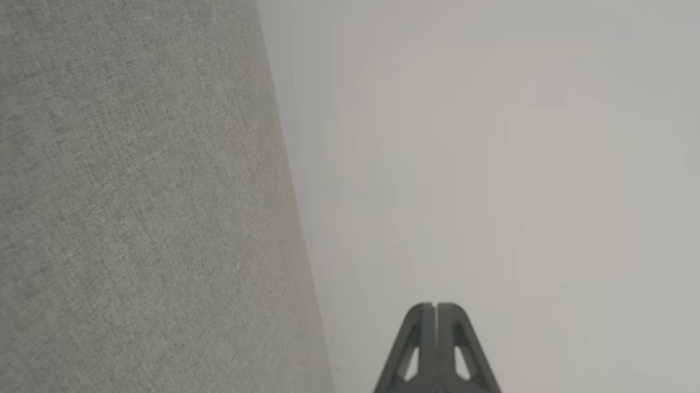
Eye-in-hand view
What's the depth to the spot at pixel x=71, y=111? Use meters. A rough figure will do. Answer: About 0.19 meters from the camera.
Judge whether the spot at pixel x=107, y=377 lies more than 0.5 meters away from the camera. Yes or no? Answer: no
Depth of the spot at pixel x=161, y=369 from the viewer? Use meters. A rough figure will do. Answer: 0.23 meters or so.
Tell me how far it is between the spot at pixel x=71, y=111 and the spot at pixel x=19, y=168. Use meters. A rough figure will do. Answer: Around 0.03 meters, point to point.
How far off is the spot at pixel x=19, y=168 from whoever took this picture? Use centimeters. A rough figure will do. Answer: About 17 centimeters from the camera.
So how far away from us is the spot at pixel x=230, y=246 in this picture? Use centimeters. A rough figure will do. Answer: 30 centimeters, roughly.
